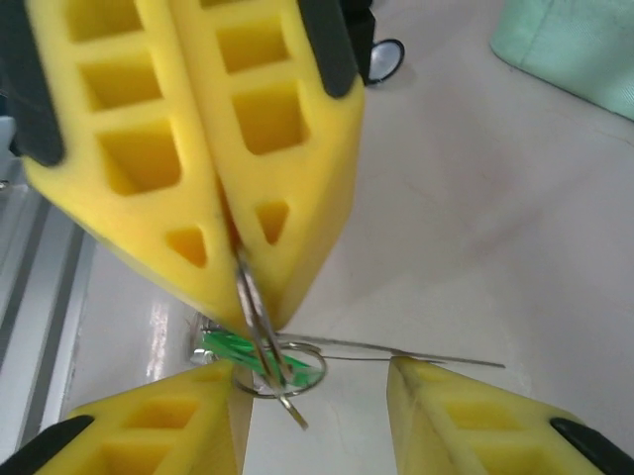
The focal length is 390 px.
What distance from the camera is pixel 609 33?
0.294m

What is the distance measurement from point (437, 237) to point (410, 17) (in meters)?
0.277

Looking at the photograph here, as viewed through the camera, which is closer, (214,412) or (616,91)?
(214,412)

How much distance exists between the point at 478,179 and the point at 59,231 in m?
0.301

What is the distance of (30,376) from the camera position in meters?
0.214

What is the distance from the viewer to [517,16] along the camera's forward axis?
33.5cm

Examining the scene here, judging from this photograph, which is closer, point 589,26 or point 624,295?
point 624,295

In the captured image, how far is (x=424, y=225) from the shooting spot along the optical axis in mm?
266

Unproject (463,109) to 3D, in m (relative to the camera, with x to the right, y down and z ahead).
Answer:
(0.126, -0.109, 0.330)

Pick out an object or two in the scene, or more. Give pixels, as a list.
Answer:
- green key [233, 350]
- keyring [250, 298]

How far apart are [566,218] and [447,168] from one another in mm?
88

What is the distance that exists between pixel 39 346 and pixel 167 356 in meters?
0.077

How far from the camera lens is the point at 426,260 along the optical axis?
0.251 metres

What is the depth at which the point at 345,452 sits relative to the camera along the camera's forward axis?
7.59 inches

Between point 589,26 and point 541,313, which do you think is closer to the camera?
point 541,313

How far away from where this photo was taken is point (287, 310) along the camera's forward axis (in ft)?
0.215

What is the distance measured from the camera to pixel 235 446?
7.9 cm

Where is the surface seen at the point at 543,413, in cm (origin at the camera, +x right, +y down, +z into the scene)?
(3.9, 3.0, 6.5)
